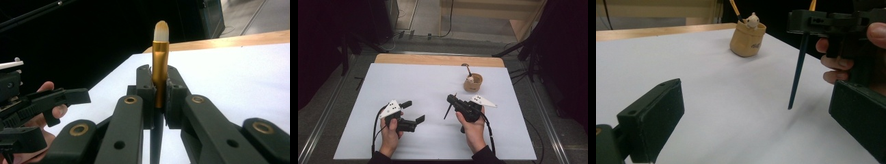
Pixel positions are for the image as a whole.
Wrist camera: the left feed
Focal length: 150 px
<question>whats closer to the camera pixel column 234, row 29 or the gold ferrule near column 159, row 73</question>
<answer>The gold ferrule near column 159, row 73</answer>
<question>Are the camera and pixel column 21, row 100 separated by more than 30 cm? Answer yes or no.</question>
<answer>No</answer>
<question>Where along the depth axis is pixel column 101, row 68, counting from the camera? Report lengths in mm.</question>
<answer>Approximately 1210 mm</answer>
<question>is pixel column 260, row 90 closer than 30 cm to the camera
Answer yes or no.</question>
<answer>Yes</answer>
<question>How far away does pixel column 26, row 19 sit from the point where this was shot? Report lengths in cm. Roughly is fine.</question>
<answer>Approximately 86 cm</answer>
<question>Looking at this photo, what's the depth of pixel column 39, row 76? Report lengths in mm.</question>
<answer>Approximately 930 mm</answer>
